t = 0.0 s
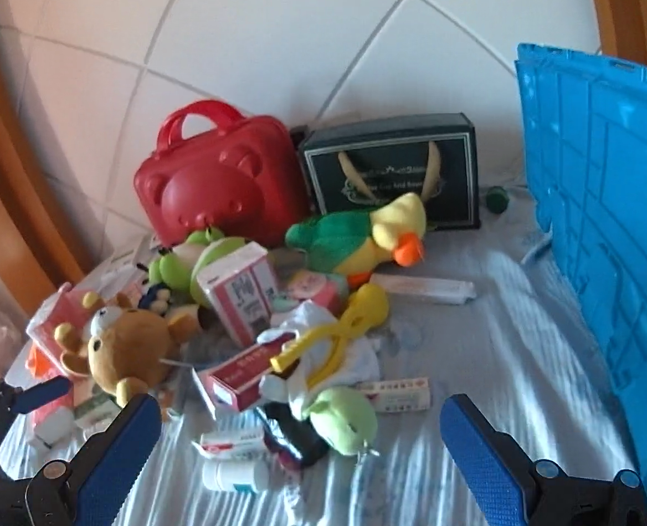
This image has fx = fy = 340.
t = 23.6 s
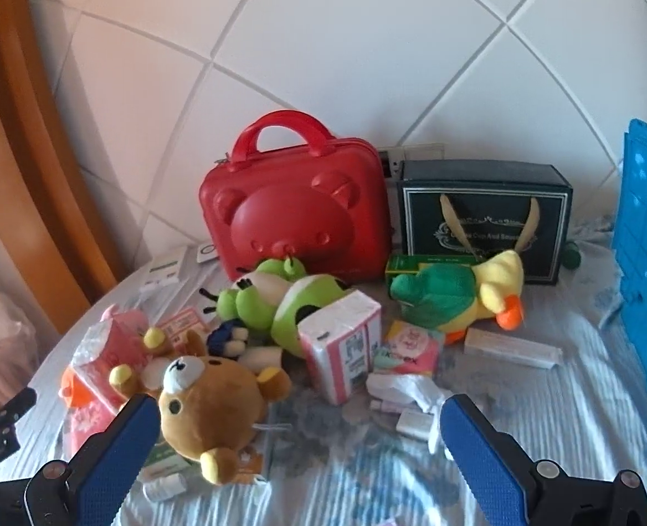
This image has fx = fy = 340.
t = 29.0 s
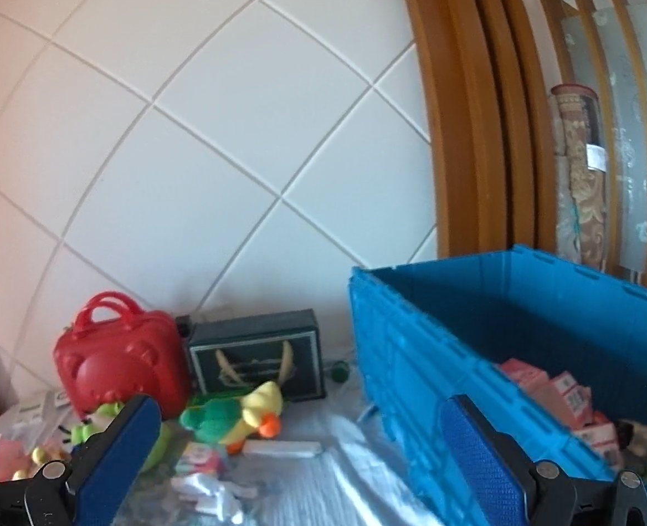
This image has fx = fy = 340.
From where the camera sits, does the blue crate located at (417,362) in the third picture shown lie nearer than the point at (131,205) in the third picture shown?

Yep.

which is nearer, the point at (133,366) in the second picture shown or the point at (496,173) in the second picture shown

The point at (133,366) in the second picture shown.

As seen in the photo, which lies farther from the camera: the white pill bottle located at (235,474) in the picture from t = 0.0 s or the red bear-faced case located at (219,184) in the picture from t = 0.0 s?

The red bear-faced case.

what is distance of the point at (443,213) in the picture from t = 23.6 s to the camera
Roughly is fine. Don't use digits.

Nineteen inches.

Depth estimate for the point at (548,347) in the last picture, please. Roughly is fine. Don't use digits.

Twenty-two inches.

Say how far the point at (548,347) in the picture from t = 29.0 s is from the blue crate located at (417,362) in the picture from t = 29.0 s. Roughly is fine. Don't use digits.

Sixteen inches.

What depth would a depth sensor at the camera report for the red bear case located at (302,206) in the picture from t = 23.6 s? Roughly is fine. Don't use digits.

Nineteen inches.

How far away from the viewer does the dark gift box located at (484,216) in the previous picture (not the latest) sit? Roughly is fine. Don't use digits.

Nineteen inches.

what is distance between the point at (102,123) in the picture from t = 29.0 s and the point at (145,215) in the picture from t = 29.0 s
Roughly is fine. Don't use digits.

Eleven inches.

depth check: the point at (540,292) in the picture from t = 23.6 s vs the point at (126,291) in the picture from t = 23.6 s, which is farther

The point at (126,291) in the picture from t = 23.6 s.

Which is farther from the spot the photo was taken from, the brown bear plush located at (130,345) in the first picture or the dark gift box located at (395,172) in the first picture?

The dark gift box.

